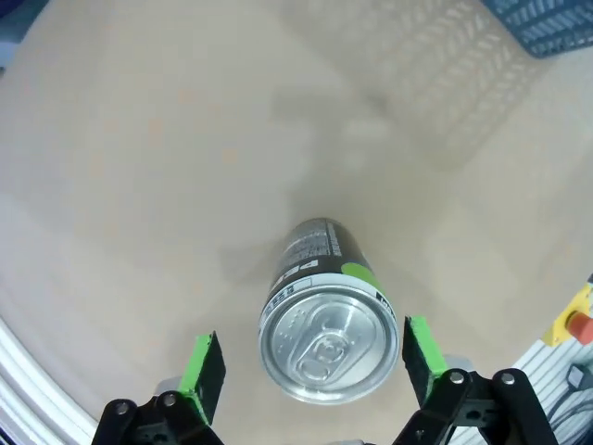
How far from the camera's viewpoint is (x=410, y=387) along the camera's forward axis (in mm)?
279

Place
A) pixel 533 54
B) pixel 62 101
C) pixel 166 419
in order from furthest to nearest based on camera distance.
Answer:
pixel 62 101, pixel 533 54, pixel 166 419

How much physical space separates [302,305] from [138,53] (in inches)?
9.55

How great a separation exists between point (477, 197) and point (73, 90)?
1.169ft

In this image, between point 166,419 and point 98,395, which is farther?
point 98,395

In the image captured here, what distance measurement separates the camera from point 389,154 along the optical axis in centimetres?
23.6

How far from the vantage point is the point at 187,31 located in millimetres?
218

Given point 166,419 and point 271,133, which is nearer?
point 166,419

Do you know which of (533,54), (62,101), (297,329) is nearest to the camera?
(297,329)

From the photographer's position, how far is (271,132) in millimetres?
235

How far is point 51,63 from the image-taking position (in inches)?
8.68

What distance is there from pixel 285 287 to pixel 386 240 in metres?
0.140

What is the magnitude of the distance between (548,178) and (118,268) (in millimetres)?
384

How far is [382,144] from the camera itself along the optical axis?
0.235 m

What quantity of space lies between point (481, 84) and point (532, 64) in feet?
0.209

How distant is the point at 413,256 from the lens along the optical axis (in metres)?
0.252

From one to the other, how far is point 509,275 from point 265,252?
21.0 centimetres

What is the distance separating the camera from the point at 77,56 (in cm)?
22.0

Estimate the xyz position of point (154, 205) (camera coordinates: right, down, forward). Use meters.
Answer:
(-0.119, -0.027, 0.248)

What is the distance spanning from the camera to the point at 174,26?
21.6cm

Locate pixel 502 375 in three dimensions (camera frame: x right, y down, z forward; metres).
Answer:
(0.065, 0.044, 0.089)

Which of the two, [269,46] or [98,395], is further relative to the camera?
[98,395]

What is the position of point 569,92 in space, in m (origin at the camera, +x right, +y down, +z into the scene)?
(0.244, -0.135, 0.215)
